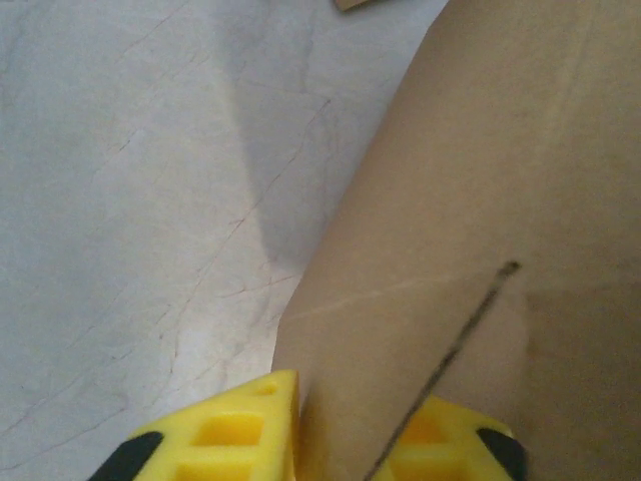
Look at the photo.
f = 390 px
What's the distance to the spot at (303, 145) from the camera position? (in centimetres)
24.2
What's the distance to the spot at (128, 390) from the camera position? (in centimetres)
19.9
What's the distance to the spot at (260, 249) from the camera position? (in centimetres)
22.5
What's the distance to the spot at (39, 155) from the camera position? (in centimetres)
21.6
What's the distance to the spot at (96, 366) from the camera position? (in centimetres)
19.9
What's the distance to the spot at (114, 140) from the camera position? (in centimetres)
22.4
